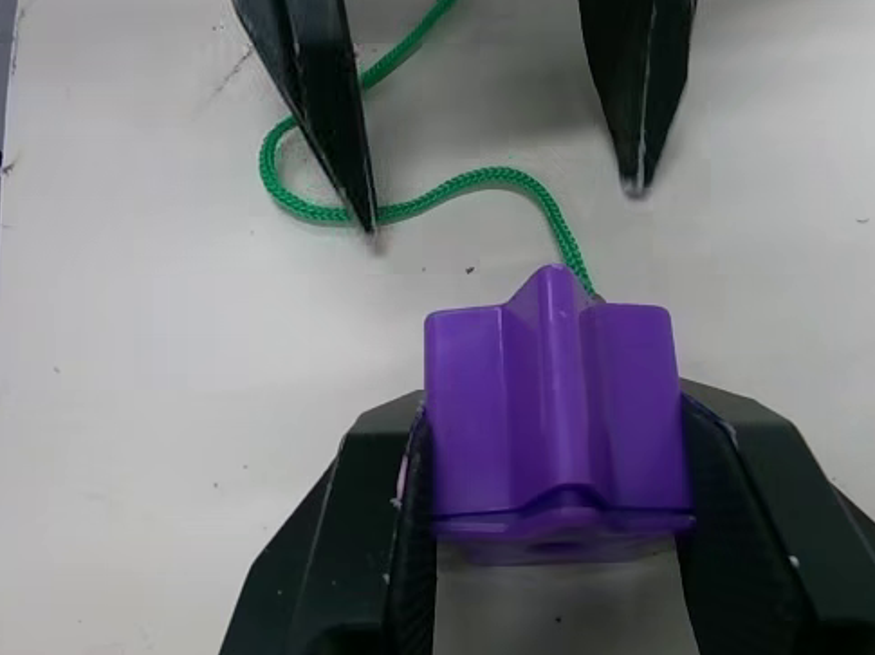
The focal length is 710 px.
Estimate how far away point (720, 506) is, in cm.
7.2
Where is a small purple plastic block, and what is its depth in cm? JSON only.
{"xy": [554, 383], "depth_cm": 7.7}
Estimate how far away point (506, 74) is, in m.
0.137
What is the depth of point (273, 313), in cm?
12.0
